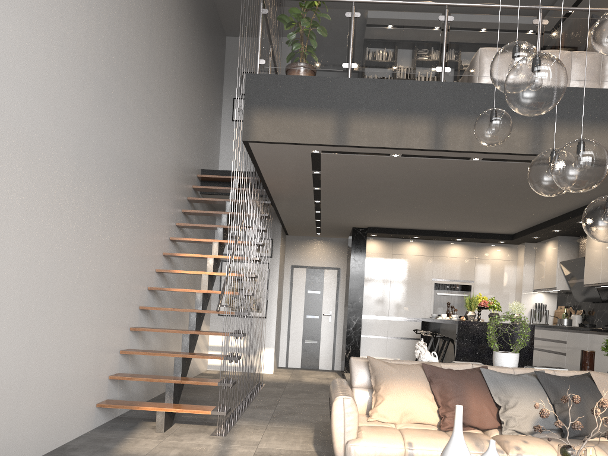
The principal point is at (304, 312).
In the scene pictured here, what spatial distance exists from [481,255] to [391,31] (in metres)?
5.38

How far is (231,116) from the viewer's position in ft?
30.4

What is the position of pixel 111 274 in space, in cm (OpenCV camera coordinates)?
(-179, -36, 484)

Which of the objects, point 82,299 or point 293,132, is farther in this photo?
point 293,132

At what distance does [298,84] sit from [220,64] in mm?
5057

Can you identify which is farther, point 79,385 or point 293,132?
point 293,132

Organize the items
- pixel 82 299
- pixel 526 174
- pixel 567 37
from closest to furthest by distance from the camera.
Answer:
pixel 82 299
pixel 567 37
pixel 526 174

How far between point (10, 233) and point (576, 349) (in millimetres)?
6649

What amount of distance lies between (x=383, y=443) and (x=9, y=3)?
353 cm

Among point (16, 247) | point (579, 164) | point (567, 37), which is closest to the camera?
point (579, 164)

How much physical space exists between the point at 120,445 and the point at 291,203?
4260 millimetres

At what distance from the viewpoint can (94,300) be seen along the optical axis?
4521 millimetres

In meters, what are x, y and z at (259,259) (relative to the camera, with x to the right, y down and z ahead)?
(-0.55, -0.64, 6.33)

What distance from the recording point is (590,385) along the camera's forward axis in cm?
386

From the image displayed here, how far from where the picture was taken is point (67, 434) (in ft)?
13.7

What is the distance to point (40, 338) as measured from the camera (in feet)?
12.1

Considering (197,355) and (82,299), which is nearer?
(82,299)

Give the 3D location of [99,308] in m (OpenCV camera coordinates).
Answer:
(-1.82, -0.04, 4.63)

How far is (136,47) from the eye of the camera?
16.8 feet

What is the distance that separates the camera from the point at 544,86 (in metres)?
2.00

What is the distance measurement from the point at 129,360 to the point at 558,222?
5793 mm

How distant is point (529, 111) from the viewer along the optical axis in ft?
6.86

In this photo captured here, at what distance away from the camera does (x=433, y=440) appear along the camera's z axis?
3374 mm
